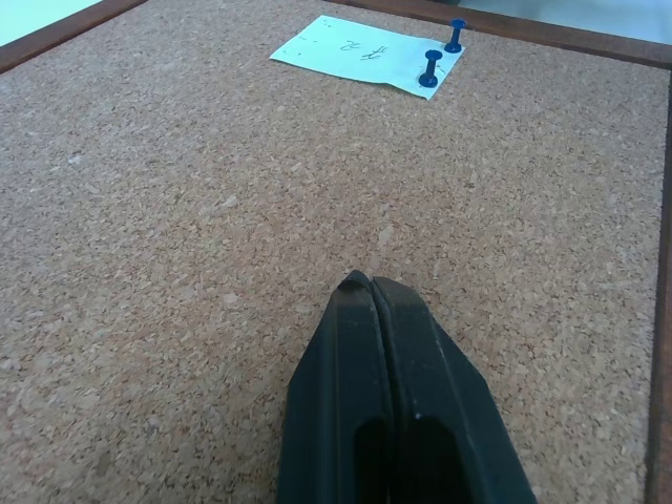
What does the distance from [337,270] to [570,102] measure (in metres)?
0.123

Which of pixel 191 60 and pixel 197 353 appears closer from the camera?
pixel 197 353

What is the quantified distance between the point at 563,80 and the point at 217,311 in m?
0.167

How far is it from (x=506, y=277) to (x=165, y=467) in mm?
92

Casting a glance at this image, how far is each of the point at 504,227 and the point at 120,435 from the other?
0.364 feet

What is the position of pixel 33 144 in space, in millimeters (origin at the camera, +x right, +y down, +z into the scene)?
(-110, -40, 148)

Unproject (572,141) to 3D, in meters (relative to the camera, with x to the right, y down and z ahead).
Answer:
(0.084, -0.041, 0.146)

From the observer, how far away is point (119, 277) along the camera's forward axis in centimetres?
11.1

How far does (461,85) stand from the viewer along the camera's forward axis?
17.0 centimetres

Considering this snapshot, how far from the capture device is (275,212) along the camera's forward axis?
0.412 feet

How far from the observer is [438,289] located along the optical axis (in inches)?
4.25

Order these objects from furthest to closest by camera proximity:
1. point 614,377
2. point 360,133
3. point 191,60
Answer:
1. point 191,60
2. point 360,133
3. point 614,377

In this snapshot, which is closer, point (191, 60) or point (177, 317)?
point (177, 317)

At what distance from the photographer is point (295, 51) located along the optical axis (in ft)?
0.619

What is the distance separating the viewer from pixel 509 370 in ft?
0.310

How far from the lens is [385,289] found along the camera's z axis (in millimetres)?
91

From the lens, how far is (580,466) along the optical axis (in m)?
0.082

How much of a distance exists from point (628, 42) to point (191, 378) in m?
0.229

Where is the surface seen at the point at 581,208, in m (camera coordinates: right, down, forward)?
(0.075, -0.015, 0.126)

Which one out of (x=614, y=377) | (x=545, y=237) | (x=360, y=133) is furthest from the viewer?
(x=360, y=133)

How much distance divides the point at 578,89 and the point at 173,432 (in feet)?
0.615

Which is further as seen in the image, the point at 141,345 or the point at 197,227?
the point at 197,227

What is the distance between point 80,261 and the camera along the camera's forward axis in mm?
114
